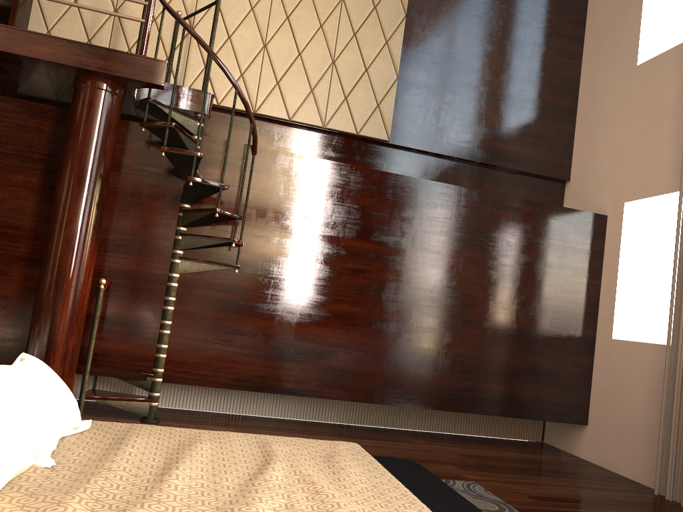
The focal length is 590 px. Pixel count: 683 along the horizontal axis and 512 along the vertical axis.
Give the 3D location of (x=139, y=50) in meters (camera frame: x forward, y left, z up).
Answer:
(3.80, 1.29, 1.32)

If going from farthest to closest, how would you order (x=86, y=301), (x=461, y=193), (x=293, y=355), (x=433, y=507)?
(x=461, y=193) > (x=293, y=355) > (x=86, y=301) > (x=433, y=507)

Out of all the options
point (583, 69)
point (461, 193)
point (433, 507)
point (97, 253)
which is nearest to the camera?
point (433, 507)

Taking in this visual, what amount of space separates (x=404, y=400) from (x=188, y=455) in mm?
2818

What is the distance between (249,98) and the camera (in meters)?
4.97

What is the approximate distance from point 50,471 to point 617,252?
14.9 feet

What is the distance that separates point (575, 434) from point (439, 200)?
2.34m

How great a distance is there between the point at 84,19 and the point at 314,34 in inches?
73.2

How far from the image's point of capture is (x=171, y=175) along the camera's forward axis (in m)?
4.23

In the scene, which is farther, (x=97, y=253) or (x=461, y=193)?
(x=461, y=193)

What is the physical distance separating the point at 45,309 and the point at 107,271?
54 centimetres

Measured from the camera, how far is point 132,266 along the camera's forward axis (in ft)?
13.5

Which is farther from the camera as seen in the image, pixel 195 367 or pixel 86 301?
pixel 195 367

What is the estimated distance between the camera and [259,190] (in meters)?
4.37

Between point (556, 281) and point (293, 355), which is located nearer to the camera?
point (293, 355)

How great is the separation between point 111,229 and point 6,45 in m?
1.29

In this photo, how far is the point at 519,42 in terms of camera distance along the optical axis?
5.66 meters

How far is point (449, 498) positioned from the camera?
2106 mm

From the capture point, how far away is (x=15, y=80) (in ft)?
13.4

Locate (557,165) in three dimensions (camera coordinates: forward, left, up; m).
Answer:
(5.68, -2.08, 0.87)

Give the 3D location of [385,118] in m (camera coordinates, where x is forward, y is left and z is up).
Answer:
(5.24, -0.39, 1.22)

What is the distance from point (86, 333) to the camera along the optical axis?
4028mm

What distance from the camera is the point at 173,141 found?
13.4 ft
